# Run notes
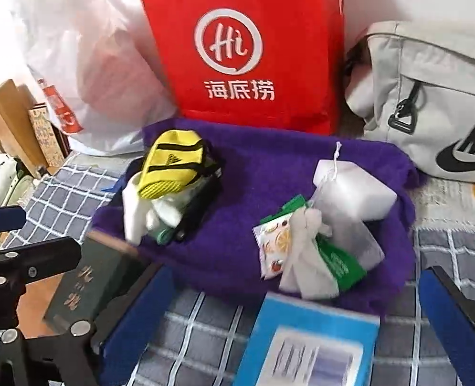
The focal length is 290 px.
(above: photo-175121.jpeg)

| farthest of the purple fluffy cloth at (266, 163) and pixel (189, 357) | The purple fluffy cloth at (266, 163). |
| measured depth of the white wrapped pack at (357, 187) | 0.259 metres. |
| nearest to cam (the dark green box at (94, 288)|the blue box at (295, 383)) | The blue box. |
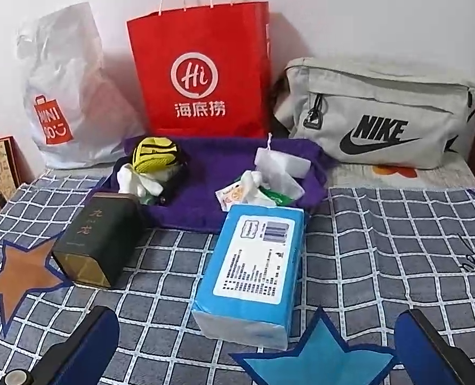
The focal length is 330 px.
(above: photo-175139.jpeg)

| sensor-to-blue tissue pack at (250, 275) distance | 0.310 metres. |
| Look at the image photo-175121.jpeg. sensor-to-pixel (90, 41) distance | 0.318 metres. |
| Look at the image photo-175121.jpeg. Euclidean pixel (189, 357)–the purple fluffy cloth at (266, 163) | 0.247 metres. |
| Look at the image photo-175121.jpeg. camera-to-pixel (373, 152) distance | 0.313 metres. |
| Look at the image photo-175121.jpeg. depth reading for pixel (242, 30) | 0.287 metres. |
